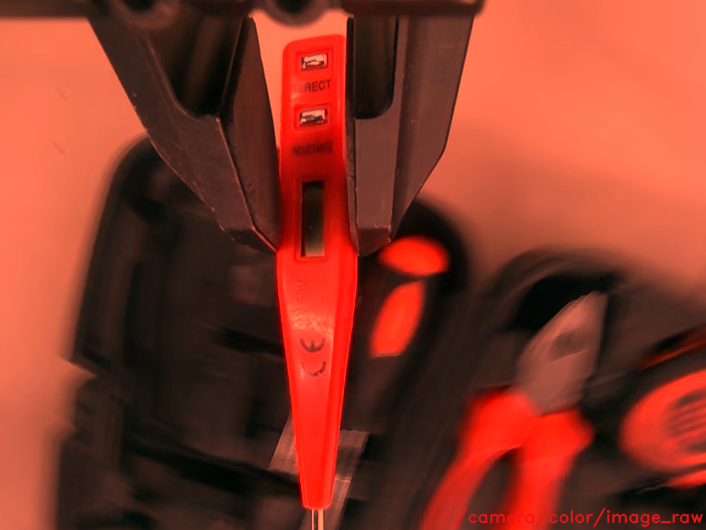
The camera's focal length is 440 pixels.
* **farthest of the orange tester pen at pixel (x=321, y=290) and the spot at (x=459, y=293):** the spot at (x=459, y=293)
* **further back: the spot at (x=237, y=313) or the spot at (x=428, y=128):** the spot at (x=237, y=313)
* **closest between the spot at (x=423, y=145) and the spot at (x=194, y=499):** the spot at (x=423, y=145)
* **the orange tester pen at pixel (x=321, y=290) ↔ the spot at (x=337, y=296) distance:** 0.3 cm
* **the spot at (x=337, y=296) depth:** 8.9 cm
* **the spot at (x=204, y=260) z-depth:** 18.0 cm
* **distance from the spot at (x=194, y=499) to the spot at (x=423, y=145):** 20.3 cm
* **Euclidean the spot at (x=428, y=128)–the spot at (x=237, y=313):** 14.3 cm
